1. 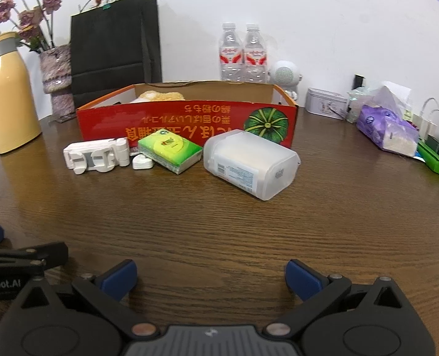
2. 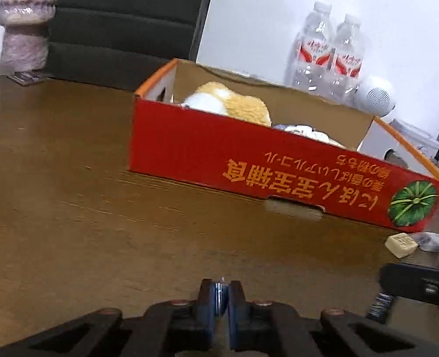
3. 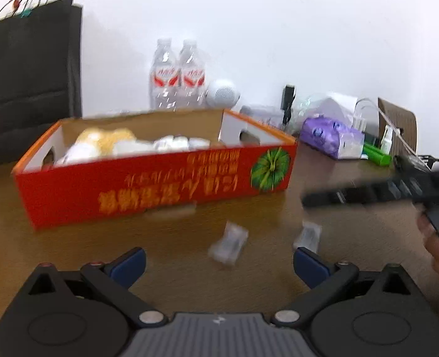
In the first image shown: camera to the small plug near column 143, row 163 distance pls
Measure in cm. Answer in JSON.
{"value_cm": 27.1}
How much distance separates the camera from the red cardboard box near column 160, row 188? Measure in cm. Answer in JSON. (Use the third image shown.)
{"value_cm": 23.0}
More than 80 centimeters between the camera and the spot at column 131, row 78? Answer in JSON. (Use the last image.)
{"value": false}
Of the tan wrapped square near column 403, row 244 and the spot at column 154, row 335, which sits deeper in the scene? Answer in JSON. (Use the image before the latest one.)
{"value": "tan wrapped square near column 403, row 244"}
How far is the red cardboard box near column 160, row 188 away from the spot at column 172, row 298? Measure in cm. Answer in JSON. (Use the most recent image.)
{"value_cm": 11.4}
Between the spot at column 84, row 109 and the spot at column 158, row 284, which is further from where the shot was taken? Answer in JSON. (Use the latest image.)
{"value": "spot at column 84, row 109"}
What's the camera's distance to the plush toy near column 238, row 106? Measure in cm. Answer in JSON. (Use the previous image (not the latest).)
{"value_cm": 39.0}
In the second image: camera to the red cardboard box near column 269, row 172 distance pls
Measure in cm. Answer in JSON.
{"value_cm": 28.6}
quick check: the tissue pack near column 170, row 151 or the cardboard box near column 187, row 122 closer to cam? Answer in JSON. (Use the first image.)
{"value": "tissue pack"}
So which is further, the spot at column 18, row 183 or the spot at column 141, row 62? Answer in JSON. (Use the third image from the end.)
{"value": "spot at column 141, row 62"}
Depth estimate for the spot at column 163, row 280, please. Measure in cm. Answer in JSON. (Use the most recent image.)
{"value_cm": 16.5}
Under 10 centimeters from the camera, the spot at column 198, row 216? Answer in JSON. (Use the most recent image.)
{"value": false}
